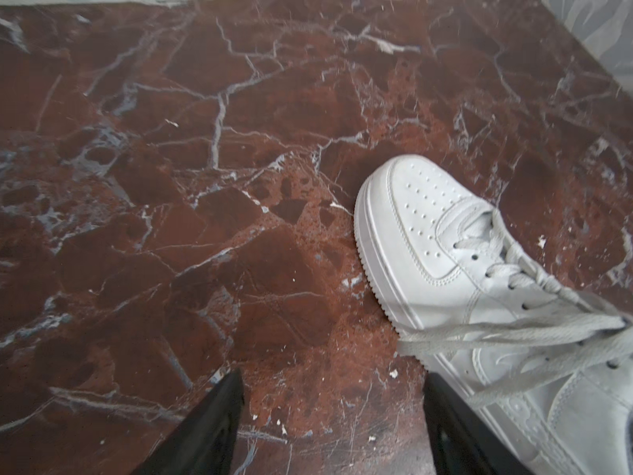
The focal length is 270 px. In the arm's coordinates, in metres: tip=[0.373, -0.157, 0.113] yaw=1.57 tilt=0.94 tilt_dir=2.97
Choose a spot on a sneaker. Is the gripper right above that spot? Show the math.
Sneaker: at (542, 357)
Spot straight below the gripper: (295, 383)
Gap right in the image ≈ 0.125 m
Gap up in the image ≈ 0.012 m
Image right, in the arm's axes = (cos(yaw), sin(yaw)) = (cos(1.57), sin(1.57)) = (0.001, 1.000)
Image up, in the arm's axes = (-sin(yaw), cos(yaw)) = (-1.000, 0.001)
Move = gap right × image right + gap up × image up = 0.125 × (0.001, 1.000) + 0.012 × (-1.000, 0.001) = (-0.012, 0.125) m
New position = tip + move = (0.373, -0.157) + (-0.012, 0.125) = (0.361, -0.032) m
Length of the move = √((-0.012)² + 0.125²) = 0.126 m
Lined up (within 0.02 m)? 0.126 ≥ 0.02, so no
